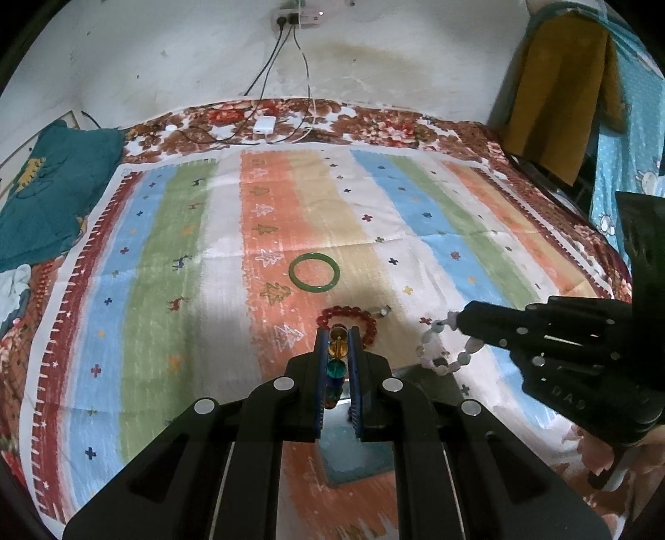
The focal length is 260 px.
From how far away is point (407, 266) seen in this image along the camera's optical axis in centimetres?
41.1

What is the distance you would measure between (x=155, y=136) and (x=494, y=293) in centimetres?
107.6

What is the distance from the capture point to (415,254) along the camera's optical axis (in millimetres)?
432

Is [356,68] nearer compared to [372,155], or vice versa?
[372,155]

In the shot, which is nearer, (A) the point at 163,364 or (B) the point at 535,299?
(A) the point at 163,364

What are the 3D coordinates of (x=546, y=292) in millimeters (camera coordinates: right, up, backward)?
(470, -41, -429)

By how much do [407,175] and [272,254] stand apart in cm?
47.8

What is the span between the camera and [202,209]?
17.25 inches

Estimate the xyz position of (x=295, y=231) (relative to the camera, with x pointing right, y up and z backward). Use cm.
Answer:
(-7.1, 7.4, -43.3)

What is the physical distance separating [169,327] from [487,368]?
1.404 feet

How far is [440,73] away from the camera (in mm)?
845

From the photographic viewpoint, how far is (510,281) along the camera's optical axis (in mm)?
433

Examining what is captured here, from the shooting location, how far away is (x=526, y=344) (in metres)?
0.104

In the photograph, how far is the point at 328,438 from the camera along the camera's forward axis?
221mm

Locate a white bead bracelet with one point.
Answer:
[443,349]

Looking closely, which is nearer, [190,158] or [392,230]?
[392,230]

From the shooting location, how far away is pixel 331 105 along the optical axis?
0.844 m

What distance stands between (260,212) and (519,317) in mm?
441
